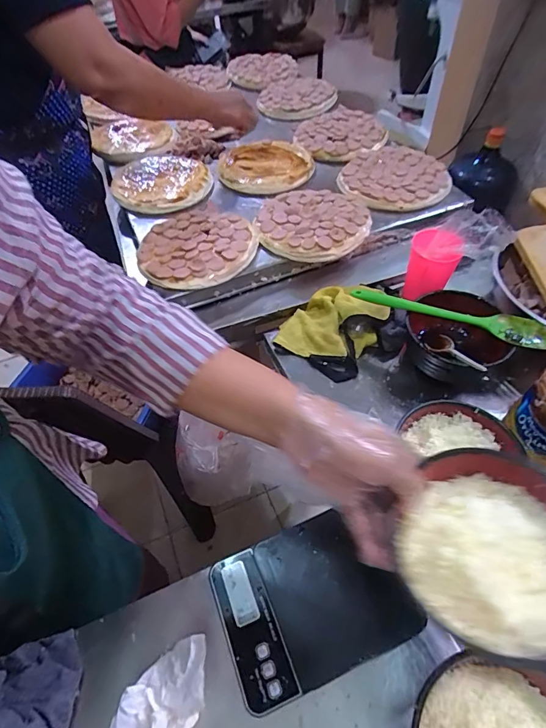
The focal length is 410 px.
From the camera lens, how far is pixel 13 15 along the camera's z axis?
587 mm

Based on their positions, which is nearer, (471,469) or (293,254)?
(471,469)

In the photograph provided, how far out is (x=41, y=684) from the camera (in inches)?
14.35

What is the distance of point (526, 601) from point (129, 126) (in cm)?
108.9

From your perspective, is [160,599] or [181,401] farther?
[160,599]

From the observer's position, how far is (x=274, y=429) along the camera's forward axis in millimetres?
313

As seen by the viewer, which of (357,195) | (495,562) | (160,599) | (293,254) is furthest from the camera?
(357,195)

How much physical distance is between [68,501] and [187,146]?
2.493ft

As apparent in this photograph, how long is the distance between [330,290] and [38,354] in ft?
1.422

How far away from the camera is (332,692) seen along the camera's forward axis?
0.365m

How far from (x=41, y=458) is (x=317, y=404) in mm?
320

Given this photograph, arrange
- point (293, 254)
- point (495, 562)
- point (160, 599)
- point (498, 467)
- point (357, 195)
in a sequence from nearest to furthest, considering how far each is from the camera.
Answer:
1. point (495, 562)
2. point (498, 467)
3. point (160, 599)
4. point (293, 254)
5. point (357, 195)

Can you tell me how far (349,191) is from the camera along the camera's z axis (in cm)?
76.1

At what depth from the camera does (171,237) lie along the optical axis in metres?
0.696

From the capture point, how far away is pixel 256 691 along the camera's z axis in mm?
360

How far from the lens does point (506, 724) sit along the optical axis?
0.306 metres

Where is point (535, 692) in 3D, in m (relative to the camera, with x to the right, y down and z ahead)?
(0.209, 0.262, 0.326)

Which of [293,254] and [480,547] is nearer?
[480,547]

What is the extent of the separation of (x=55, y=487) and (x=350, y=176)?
2.375 feet

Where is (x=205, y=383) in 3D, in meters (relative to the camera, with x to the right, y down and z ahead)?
(-0.053, 0.016, 0.324)

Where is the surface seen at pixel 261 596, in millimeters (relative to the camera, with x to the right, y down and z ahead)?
(-12, 229, 403)

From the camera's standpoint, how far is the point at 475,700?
0.318 m

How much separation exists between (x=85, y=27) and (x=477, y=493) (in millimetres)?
768
